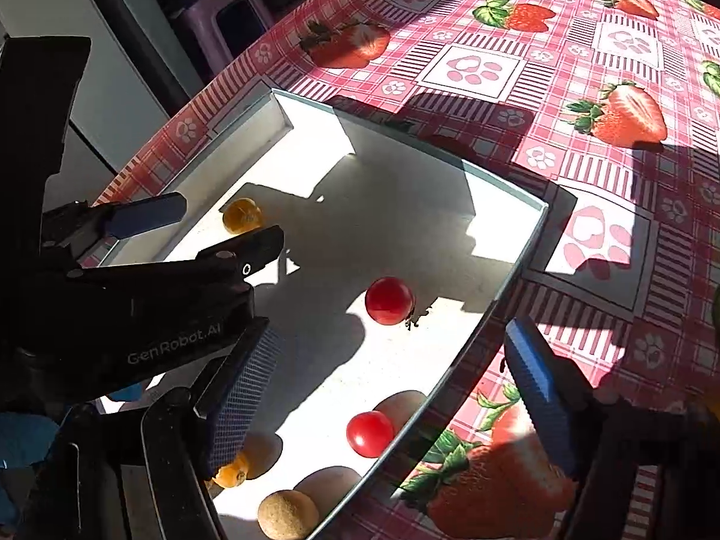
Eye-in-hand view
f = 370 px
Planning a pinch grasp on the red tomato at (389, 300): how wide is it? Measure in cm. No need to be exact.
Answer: 2 centimeters
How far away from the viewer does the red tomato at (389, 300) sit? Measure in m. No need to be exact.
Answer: 0.16 meters
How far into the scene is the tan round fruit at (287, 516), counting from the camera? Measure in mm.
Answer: 114 millimeters
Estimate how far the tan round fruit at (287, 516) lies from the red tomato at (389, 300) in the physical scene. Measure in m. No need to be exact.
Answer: 0.11 meters
